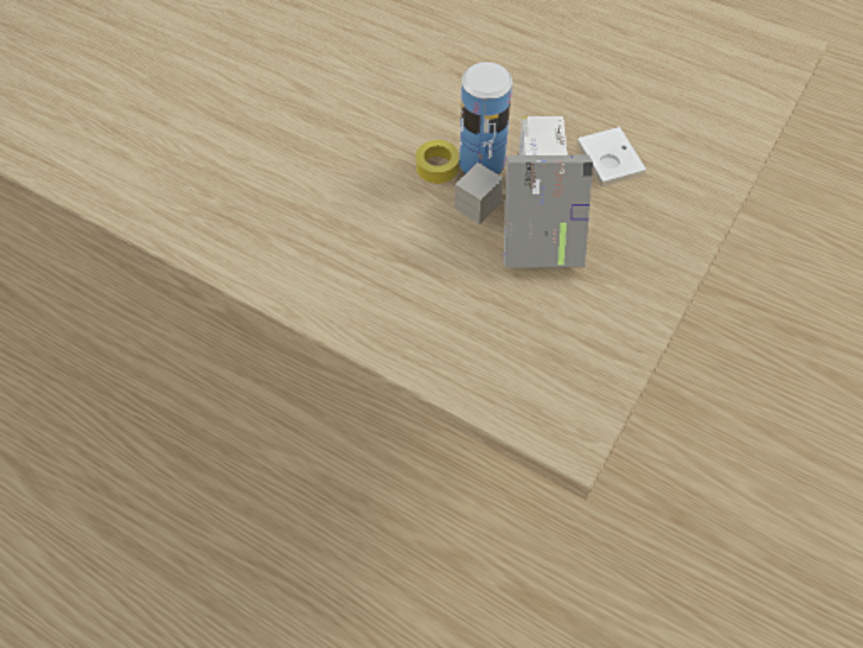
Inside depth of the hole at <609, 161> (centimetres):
0.6
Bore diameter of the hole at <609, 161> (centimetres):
2.3
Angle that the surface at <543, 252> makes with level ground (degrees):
59
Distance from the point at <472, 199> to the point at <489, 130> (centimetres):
7.5
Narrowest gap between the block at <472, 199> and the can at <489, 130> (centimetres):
0.9
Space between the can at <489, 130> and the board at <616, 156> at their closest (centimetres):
9.1
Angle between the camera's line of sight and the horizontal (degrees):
58
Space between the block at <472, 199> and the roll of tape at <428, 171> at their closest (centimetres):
3.0
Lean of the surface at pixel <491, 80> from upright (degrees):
90
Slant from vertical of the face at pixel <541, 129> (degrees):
90
